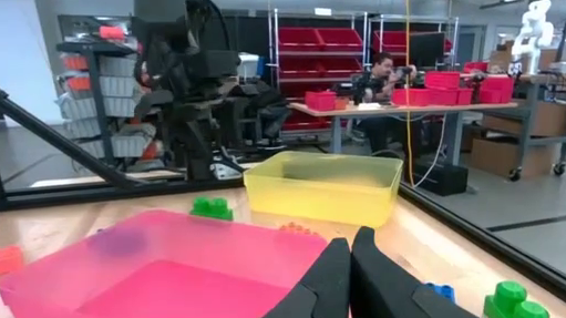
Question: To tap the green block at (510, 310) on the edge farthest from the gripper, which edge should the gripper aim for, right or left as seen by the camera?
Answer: right

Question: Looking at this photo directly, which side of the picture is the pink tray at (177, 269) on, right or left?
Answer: left

